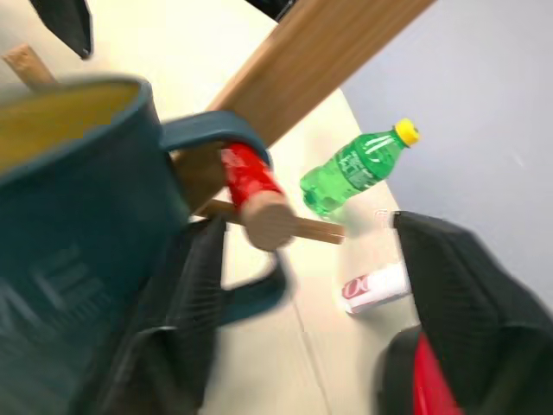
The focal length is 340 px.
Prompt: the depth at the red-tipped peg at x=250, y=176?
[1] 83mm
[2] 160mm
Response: [1] 83mm

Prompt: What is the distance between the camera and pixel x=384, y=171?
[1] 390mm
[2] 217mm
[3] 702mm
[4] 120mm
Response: [1] 390mm

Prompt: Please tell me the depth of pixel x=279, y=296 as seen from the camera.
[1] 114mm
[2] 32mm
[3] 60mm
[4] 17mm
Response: [1] 114mm

